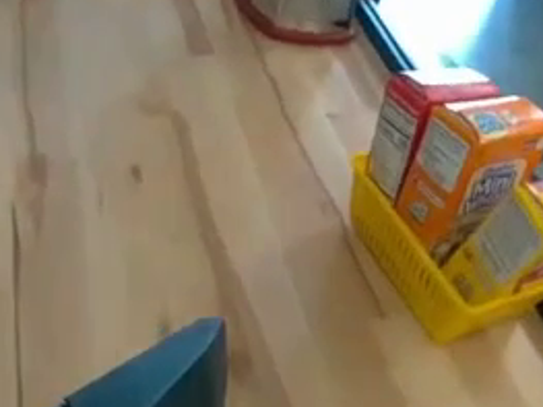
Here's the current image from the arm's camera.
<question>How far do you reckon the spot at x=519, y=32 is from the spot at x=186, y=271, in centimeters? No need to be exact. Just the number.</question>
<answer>282</answer>
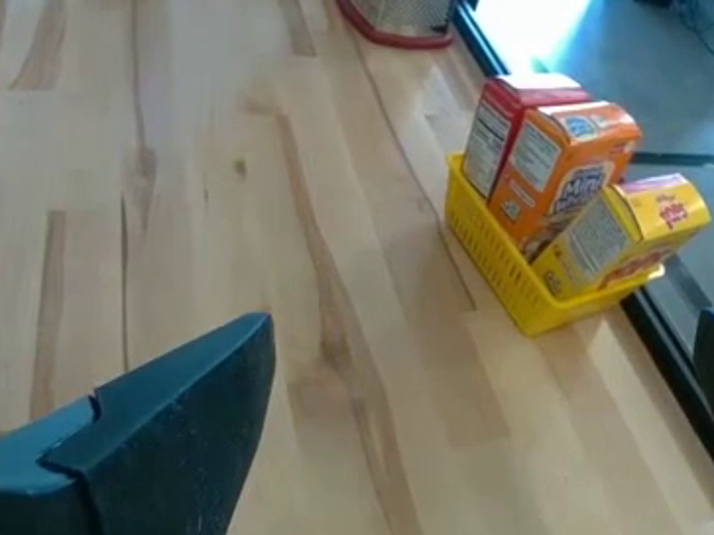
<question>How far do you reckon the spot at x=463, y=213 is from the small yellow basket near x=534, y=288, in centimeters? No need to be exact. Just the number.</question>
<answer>9</answer>
